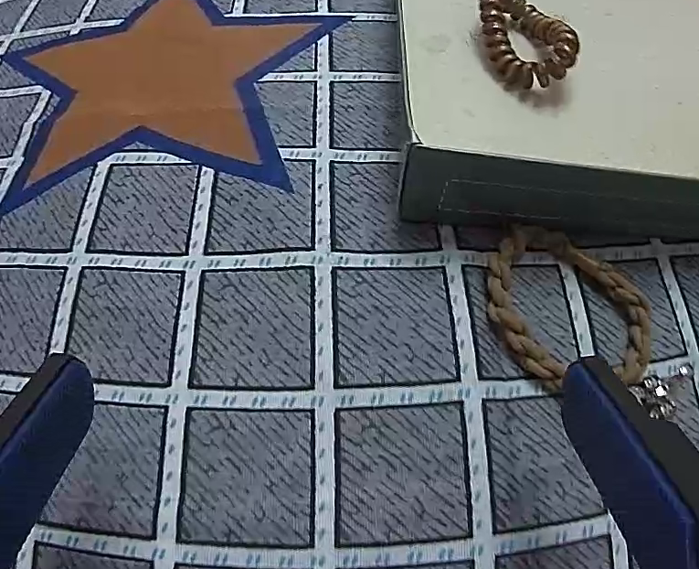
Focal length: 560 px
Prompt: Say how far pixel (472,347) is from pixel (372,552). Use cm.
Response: 6.4 cm.

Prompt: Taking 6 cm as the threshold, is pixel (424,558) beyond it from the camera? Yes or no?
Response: Yes.

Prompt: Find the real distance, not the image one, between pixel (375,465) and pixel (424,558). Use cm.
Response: 2.8 cm.

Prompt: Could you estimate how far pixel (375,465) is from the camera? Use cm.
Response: 14.3 cm.

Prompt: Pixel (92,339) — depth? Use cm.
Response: 15.4 cm.

